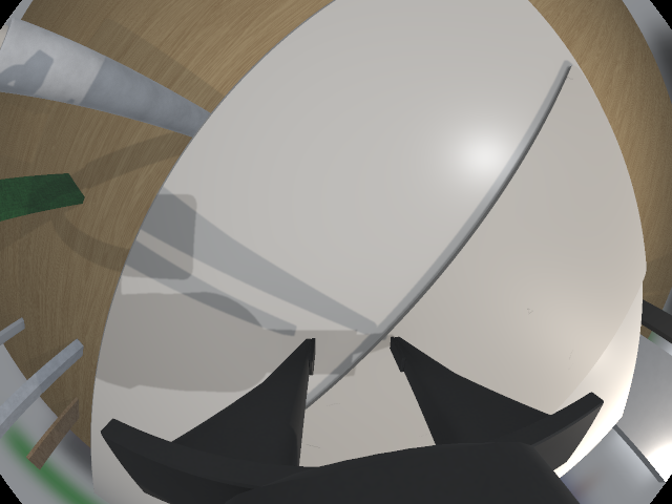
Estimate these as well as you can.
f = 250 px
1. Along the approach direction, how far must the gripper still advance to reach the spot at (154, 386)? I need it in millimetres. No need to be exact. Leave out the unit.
9
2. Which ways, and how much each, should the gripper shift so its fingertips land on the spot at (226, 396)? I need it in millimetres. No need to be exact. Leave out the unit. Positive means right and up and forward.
[-68, -42, +9]
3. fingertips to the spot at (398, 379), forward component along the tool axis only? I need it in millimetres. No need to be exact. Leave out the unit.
6
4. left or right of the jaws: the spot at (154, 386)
left
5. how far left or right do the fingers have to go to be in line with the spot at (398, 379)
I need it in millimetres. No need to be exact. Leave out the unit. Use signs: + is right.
+24
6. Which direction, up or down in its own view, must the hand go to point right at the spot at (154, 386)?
down
